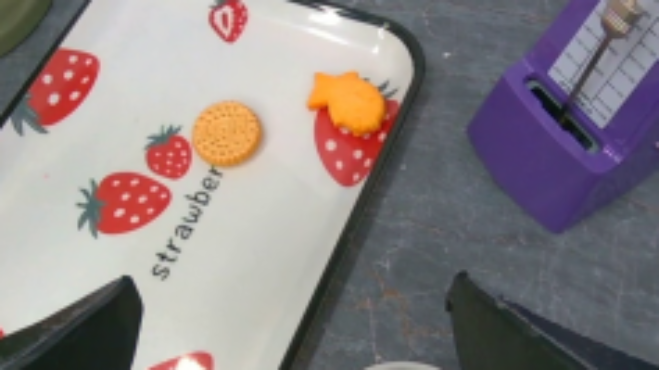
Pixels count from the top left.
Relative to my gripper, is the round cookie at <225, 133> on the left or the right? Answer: left
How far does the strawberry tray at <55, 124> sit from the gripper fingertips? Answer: 32.1 centimetres
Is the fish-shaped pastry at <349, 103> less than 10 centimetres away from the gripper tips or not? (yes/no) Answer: no
